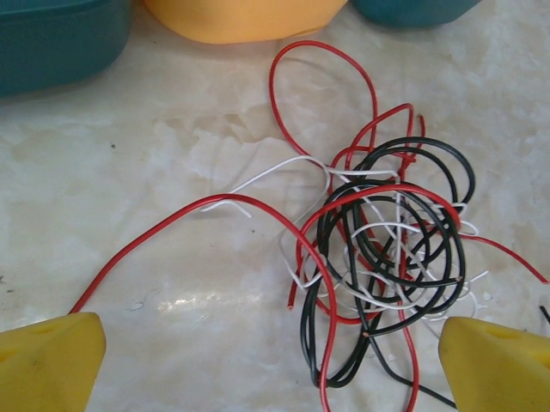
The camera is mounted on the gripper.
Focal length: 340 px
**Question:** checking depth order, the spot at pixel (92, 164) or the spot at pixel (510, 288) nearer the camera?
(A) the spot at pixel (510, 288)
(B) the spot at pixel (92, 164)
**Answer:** (B)

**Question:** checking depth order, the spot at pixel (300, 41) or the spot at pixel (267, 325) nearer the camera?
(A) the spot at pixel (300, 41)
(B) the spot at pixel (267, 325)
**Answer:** (B)

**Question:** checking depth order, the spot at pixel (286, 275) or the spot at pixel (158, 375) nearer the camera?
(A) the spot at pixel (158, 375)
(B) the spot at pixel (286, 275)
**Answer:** (A)

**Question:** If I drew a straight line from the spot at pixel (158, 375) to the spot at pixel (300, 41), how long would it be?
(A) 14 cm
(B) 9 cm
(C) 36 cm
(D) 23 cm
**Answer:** (D)

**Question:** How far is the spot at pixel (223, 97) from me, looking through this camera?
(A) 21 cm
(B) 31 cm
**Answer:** (A)

